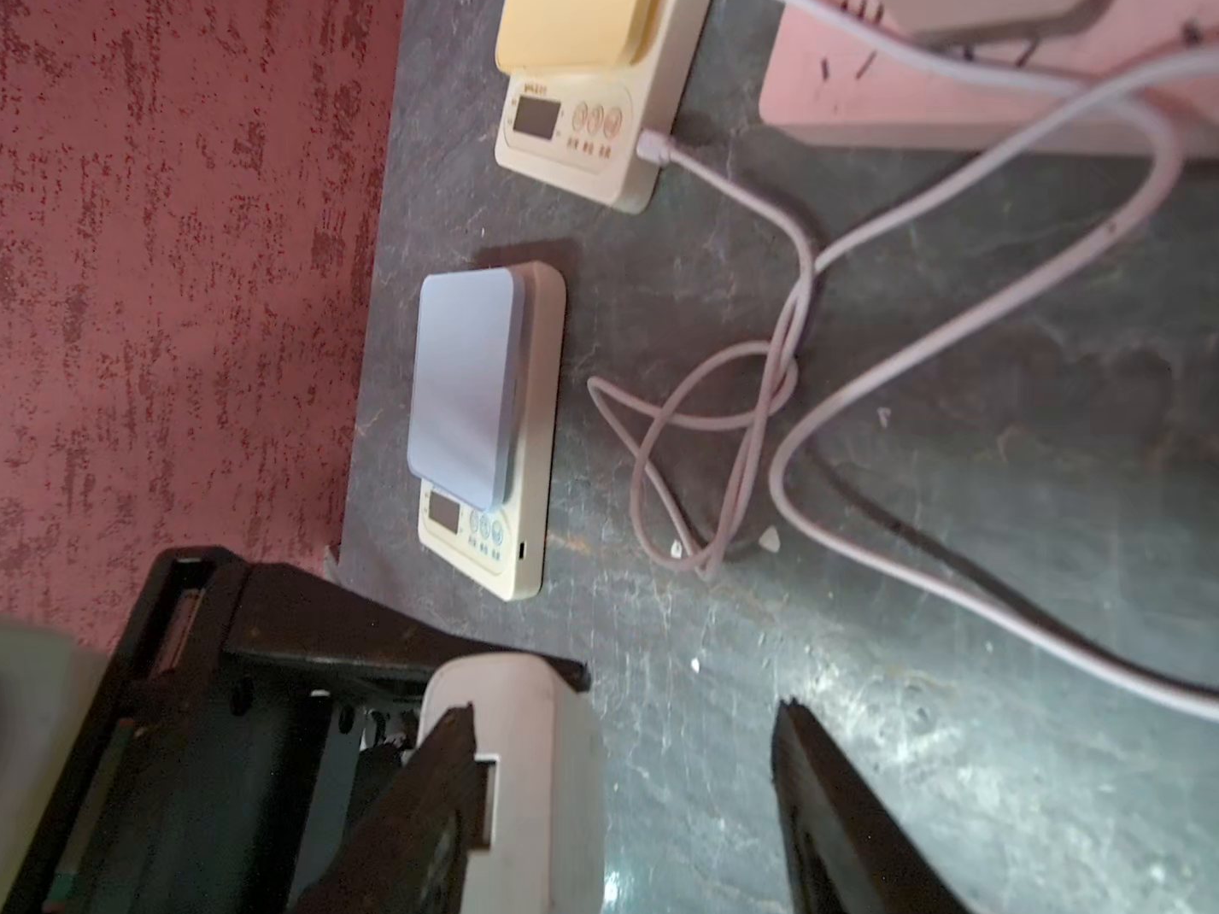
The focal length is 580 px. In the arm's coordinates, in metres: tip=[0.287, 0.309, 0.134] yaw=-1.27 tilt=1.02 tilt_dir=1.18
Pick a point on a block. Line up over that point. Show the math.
Block: at (524, 766)
Going straight down, the gripper lands at: (937, 635)
Error right in the picture ≈ -0.013 m
Error up in the picture ≈ -0.005 m
Picture right, in the arm's axes = (cos(yaw), sin(yaw)) = (cos(-1.27), sin(-1.27)) = (0.296, -0.955)
Picture up, in the arm's axes = (-sin(yaw), cos(yaw)) = (0.955, 0.296)
Move = error right × picture right + error up × picture up = -0.013 × (0.296, -0.955) + (-0.005) × (0.955, 0.296) = (-0.009, 0.011) m
Target = tip + move = (0.287, 0.309) + (-0.009, 0.011) = (0.278, 0.320) m
Length of the move = √((-0.009)² + 0.011²) = 0.014 m
Already lined up (within 0.02 m)? 0.014 < 0.02, so yes
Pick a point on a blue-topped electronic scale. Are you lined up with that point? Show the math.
Blue-topped electronic scale: at (482, 412)
Going straight down, the gripper lands at: (937, 635)
Error right in the picture ≈ -0.214 m
Error up in the picture ≈ 0.077 m
Picture right, in the arm's axes = (cos(yaw), sin(yaw)) = (cos(-1.27), sin(-1.27)) = (0.296, -0.955)
Picture up, in the arm's axes = (-sin(yaw), cos(yaw)) = (0.955, 0.296)
Move = error right × picture right + error up × picture up = -0.214 × (0.296, -0.955) + 0.077 × (0.955, 0.296) = (0.010, 0.227) m
Target = tip + move = (0.287, 0.309) + (0.010, 0.227) = (0.297, 0.536) m
Length of the move = √(0.010² + 0.227²) = 0.227 m
Lined up (within 0.02 m)? 0.227 ≥ 0.02, so no
